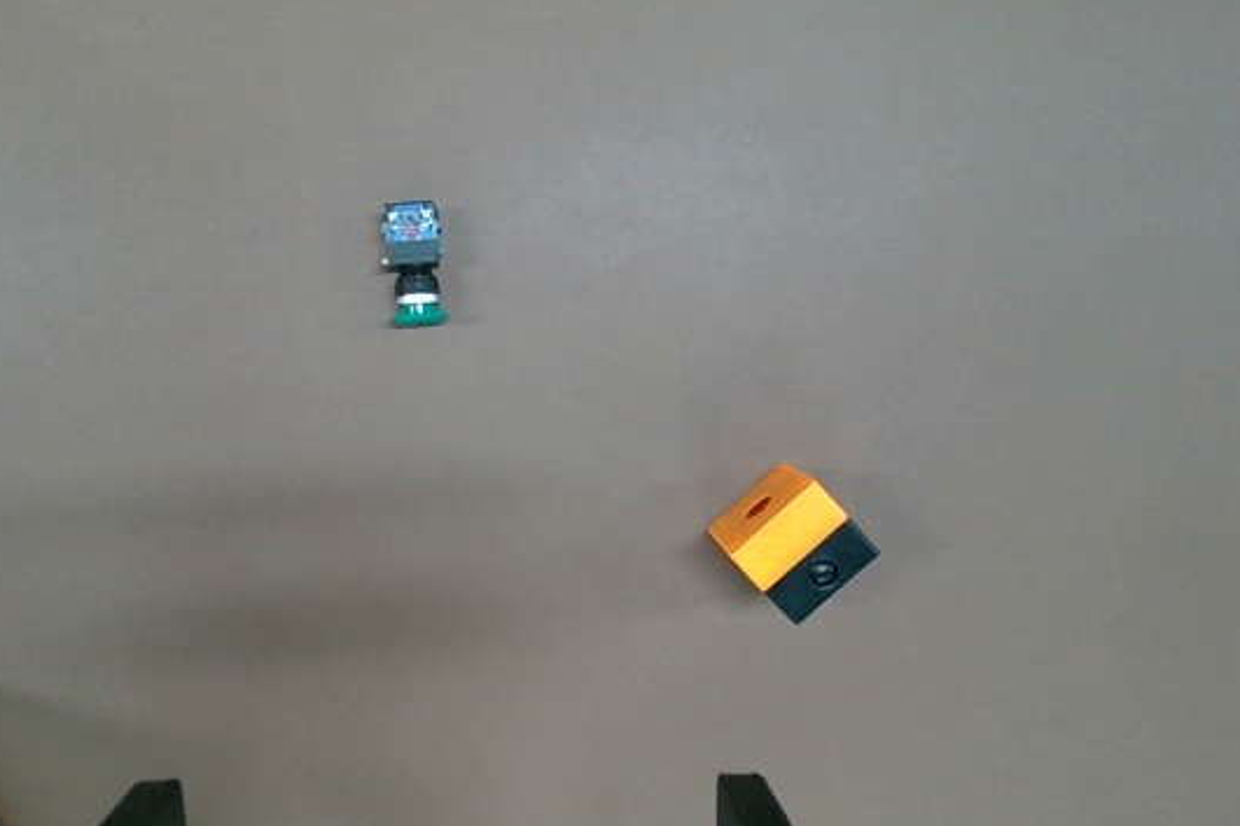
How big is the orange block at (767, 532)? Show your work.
True size ≈ 6.9 cm
Endpoints: (737, 561), (819, 485)
Size in the image = √((819 - 737)² + (561 - 485)²) = 112 px
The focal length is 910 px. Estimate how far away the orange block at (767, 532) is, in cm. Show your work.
Depth = focal length × true size / size in the image = 910 × 6.9 / 112 = 56.1 cm
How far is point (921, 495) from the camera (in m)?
0.636
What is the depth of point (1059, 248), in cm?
60.6
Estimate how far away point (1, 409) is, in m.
0.636
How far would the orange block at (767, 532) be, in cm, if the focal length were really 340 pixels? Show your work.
Depth = focal length × true size / size in the image = 340 × 6.9 / 112 = 20.9 cm
